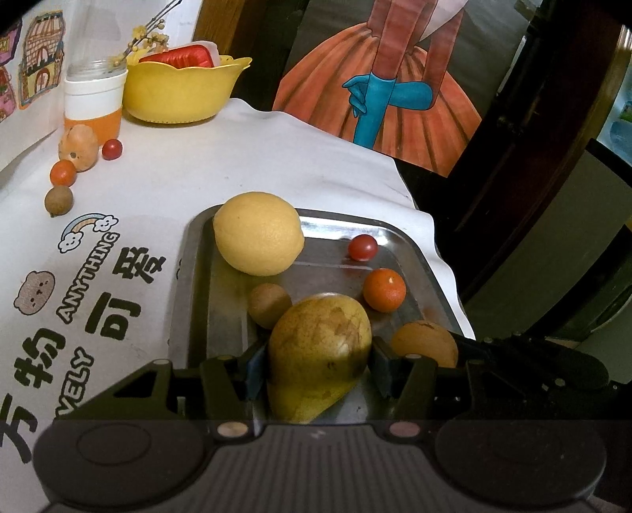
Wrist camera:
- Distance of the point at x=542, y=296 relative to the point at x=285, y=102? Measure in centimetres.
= 84.2
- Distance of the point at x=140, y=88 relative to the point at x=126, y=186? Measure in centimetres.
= 15.9
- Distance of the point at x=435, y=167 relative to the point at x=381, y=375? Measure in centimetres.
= 90.1
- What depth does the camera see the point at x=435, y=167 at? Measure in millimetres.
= 852
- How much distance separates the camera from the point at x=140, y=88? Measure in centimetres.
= 26.6
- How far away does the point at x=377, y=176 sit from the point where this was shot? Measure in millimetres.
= 428
